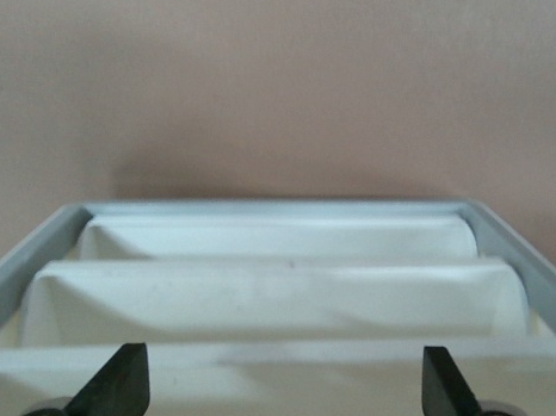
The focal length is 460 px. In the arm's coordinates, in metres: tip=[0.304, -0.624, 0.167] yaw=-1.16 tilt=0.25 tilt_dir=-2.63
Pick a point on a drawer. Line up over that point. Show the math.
Drawer: at (266, 377)
Spot straight below the gripper: (288, 348)
Gap right in the picture ≈ -0.009 m
Gap up in the picture ≈ -0.010 m
Picture right, in the arm's axes = (cos(yaw), sin(yaw)) = (cos(-1.16), sin(-1.16)) = (0.399, -0.917)
Picture up, in the arm's axes = (-sin(yaw), cos(yaw)) = (0.917, 0.399)
Move = gap right * picture right + gap up * picture up = -0.009 * (0.399, -0.917) + (-0.010) * (0.917, 0.399) = (-0.013, 0.004) m
Target = tip + move = (0.304, -0.624) + (-0.013, 0.004) = (0.291, -0.620) m
Distance to move = sqrt((-0.013)^2 + 0.004^2) = 0.014 m
Lined up before the move (within 0.02 m)? 0.014 < 0.02, so yes
